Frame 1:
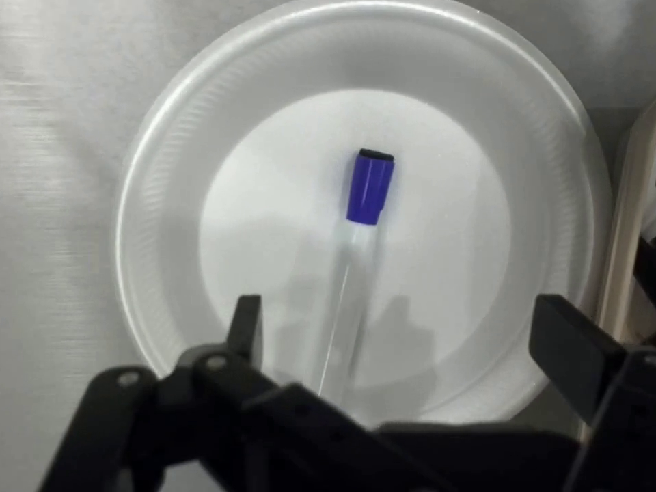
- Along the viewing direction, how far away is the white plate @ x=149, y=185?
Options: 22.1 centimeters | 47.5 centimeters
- 22.1 centimeters
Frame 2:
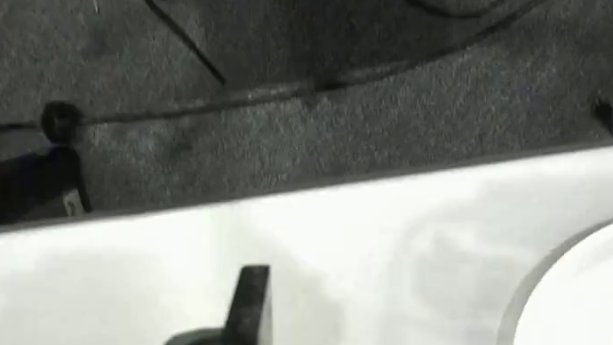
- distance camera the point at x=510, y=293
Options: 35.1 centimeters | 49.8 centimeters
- 49.8 centimeters
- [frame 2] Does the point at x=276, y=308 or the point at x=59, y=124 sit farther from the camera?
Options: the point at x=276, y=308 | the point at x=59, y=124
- the point at x=59, y=124
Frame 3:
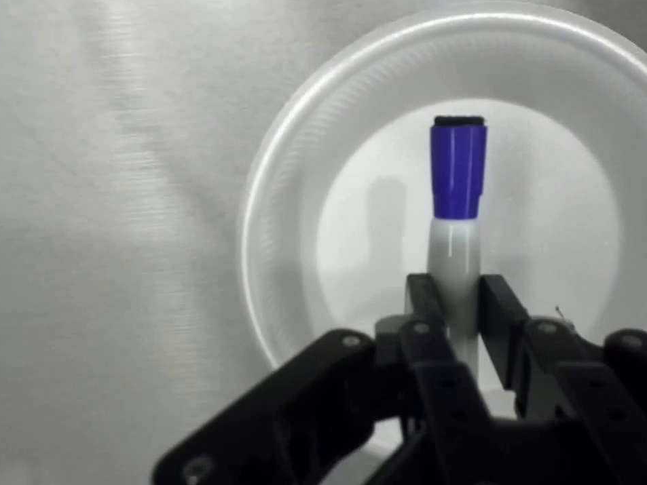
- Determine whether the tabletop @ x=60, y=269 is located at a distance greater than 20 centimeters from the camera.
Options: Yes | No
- Yes
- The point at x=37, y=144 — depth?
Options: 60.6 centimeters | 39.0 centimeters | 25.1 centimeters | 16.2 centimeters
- 25.1 centimeters
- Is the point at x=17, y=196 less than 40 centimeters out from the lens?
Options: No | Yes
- Yes
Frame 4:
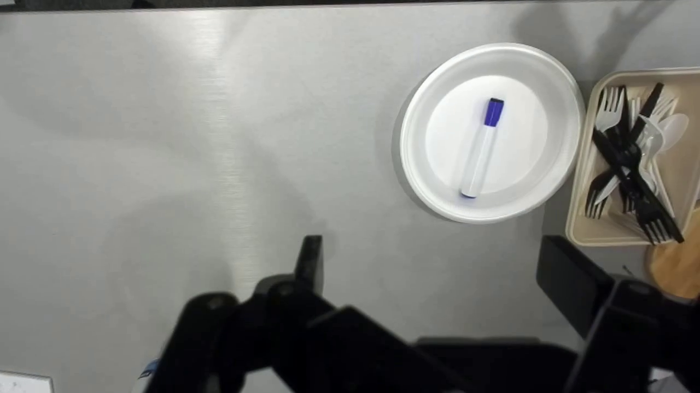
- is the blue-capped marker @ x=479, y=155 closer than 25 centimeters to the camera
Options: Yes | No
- No
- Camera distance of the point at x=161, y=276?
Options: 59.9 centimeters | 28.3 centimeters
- 59.9 centimeters
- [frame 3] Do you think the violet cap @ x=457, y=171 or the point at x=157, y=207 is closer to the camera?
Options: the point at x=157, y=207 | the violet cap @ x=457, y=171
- the violet cap @ x=457, y=171
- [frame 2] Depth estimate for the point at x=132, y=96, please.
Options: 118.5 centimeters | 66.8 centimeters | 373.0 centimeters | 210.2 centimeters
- 118.5 centimeters
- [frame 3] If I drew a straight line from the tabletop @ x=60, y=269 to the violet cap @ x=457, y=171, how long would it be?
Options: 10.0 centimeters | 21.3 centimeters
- 21.3 centimeters
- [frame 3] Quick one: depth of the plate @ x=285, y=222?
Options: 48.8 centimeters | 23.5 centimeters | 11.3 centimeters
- 23.5 centimeters
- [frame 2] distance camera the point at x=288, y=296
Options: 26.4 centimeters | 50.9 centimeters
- 50.9 centimeters
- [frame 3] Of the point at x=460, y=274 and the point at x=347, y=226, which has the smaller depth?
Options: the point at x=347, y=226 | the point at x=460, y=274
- the point at x=460, y=274
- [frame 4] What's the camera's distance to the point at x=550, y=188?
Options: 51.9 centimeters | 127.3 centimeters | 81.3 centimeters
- 51.9 centimeters
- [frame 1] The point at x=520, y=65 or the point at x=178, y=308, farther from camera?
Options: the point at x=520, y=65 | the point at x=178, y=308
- the point at x=178, y=308
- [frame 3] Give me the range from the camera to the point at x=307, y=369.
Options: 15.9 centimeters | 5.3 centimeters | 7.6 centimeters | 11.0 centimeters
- 11.0 centimeters
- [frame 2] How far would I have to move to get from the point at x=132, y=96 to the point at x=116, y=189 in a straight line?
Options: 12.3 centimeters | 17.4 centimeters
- 17.4 centimeters
